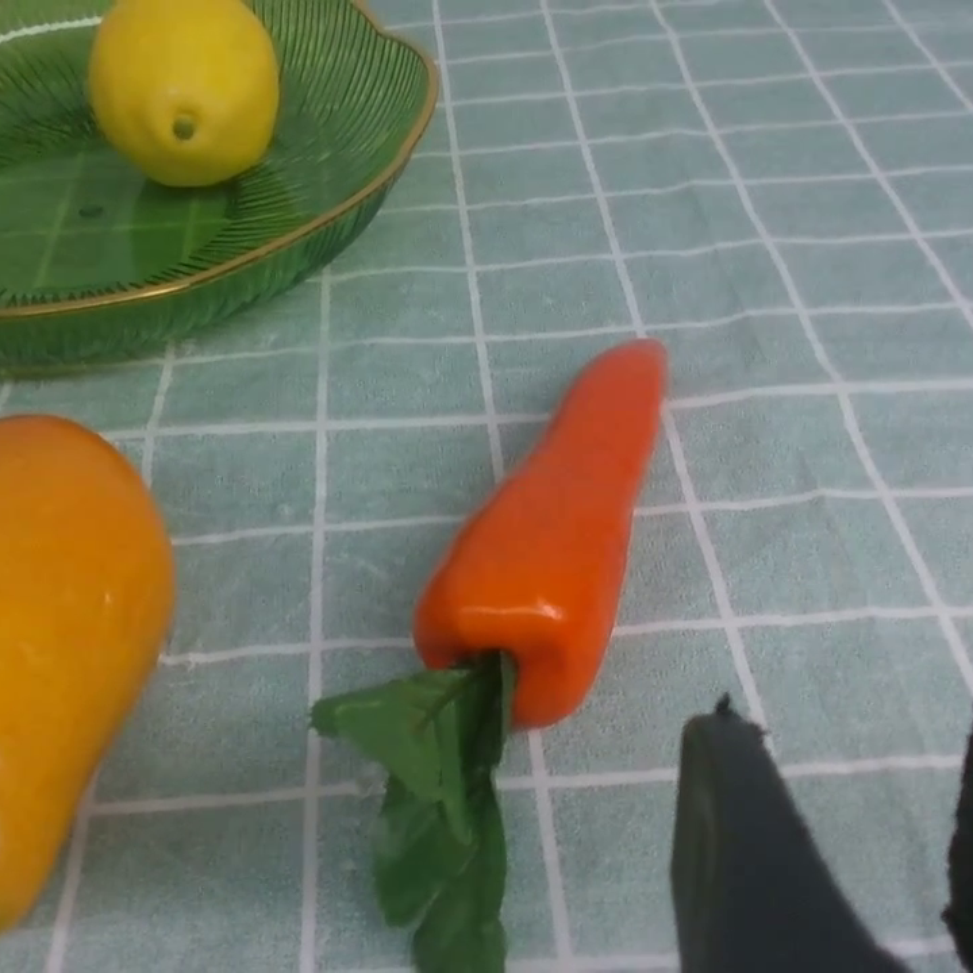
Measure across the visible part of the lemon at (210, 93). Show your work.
Actual span ~ 6.4 cm
Endpoints: (89, 93), (279, 93)
Span in the image = 279 - 89 = 190 px
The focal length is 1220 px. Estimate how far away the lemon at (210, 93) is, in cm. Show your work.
Distance = focal length * actual span / span in the image = 1220 * 6.4 / 190 = 41.1 cm
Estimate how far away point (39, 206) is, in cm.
44.9
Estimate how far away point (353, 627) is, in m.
0.295
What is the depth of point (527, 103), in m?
0.483
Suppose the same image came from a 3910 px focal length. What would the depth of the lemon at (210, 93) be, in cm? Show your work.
Distance = focal length * actual span / span in the image = 3910 * 6.4 / 190 = 131.7 cm
